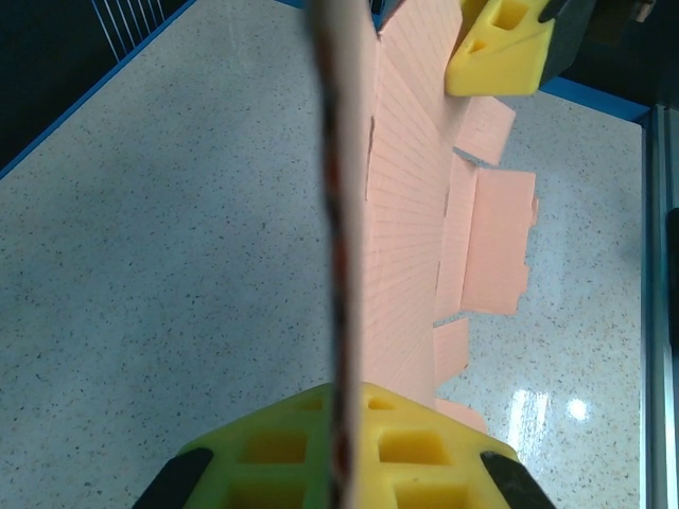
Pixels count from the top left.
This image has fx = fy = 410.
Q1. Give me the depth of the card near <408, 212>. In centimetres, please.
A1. The depth is 15.6 centimetres.

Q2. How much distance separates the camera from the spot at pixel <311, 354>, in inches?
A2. Roughly 15.4 inches from the viewpoint.

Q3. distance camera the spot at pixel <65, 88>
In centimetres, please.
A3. The depth is 50.8 centimetres.

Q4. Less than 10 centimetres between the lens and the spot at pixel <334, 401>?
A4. yep

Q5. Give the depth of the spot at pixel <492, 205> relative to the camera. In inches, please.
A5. Around 10.4 inches.

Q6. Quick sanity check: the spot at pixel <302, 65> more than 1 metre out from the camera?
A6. nope

